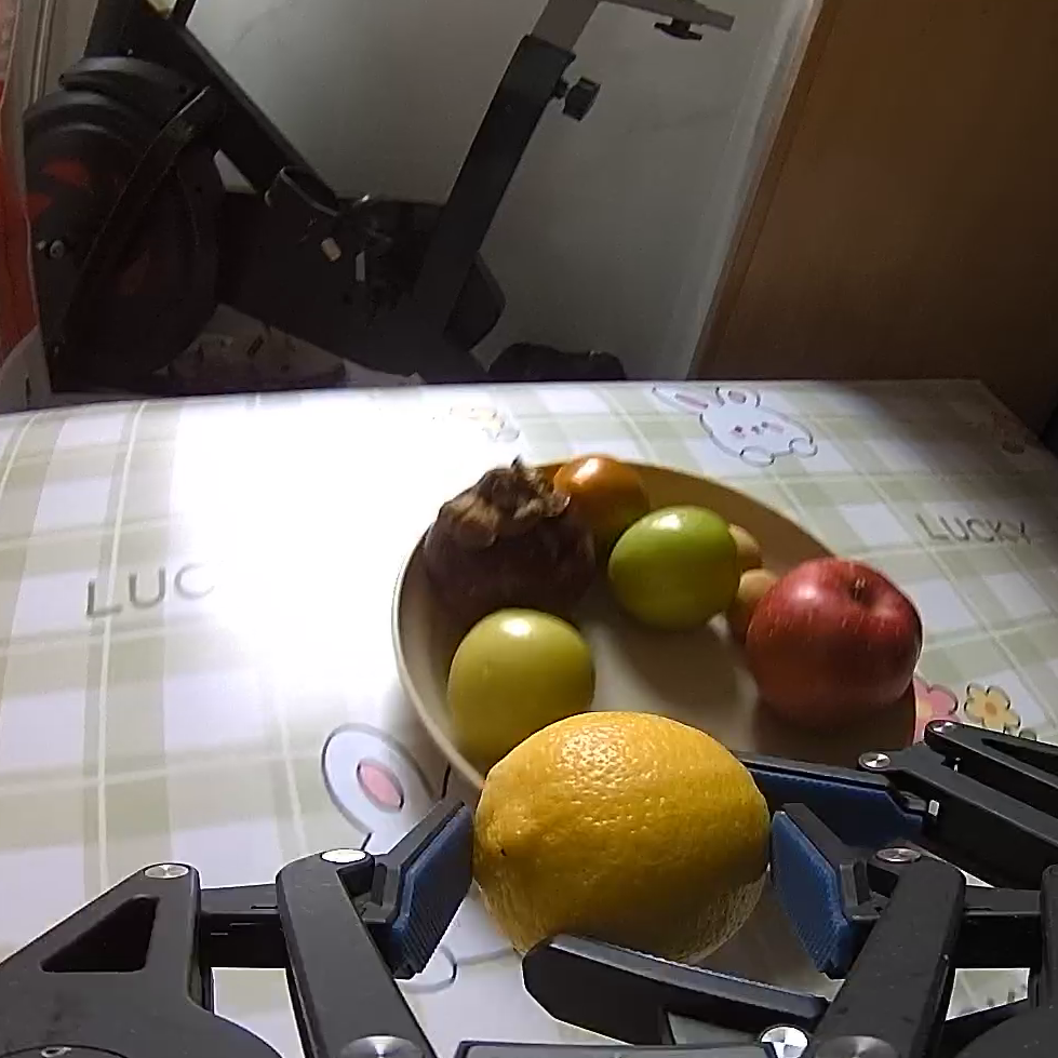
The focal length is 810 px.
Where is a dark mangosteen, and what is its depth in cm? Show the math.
Location: (511, 541)
Edge pixels: (419, 548), (590, 534)
Apparent span = √((590 - 419)² + (548 - 534)²) = 172 px
Actual span ≈ 6.0 cm
Distance = focal length · actual span / apparent span = 810 · 6.0 / 172 = 28.3 cm
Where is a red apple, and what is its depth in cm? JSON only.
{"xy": [833, 640], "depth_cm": 26.1}
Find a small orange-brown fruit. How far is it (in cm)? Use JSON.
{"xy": [603, 493], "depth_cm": 31.0}
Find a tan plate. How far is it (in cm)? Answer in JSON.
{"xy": [409, 612], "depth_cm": 27.0}
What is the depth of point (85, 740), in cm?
22.8
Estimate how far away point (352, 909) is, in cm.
8.9
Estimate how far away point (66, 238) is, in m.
0.849
